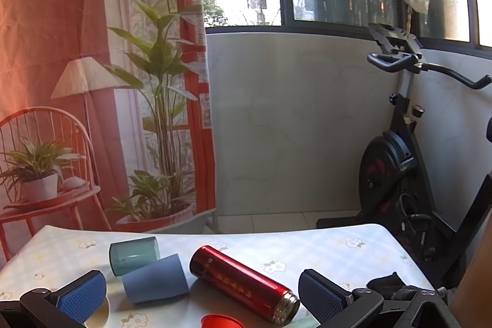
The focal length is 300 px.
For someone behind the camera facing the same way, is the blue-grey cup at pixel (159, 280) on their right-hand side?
no
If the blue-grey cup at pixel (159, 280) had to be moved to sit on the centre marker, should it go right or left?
right
